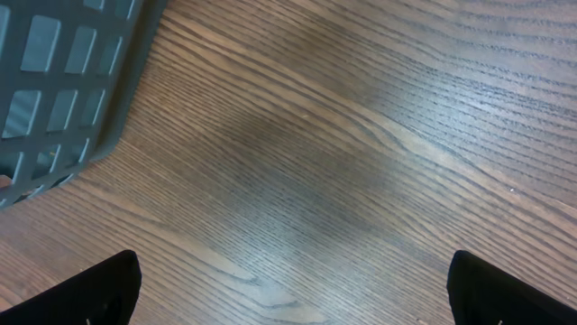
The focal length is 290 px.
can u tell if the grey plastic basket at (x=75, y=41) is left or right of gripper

Confirmed: left.

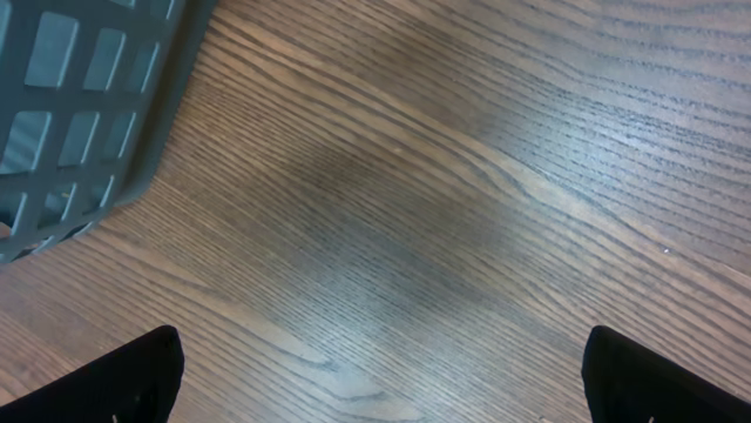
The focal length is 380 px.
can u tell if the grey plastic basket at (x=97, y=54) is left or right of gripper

Confirmed: left.

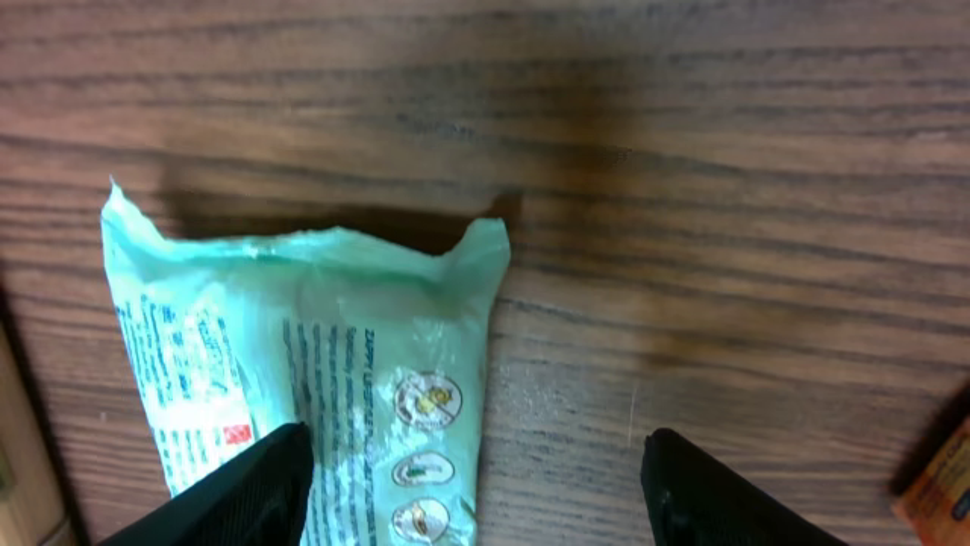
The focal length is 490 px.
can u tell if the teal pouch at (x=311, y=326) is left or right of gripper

Confirmed: left.

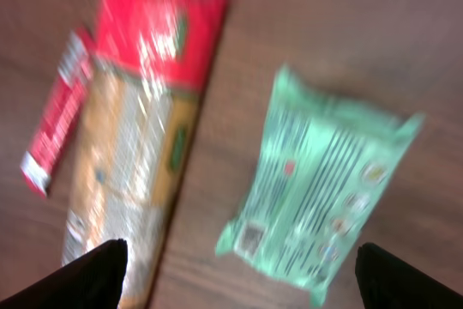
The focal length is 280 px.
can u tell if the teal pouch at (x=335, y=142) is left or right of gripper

Confirmed: right.

